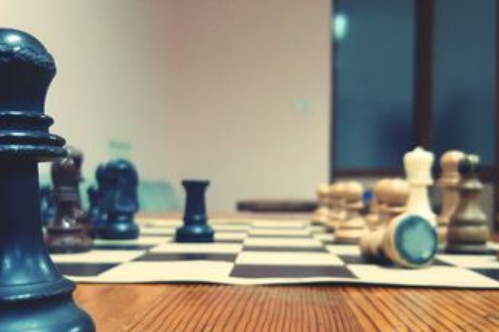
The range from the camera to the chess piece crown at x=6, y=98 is eight inches.
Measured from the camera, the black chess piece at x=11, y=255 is eight inches away.
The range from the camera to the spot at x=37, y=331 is eight inches.
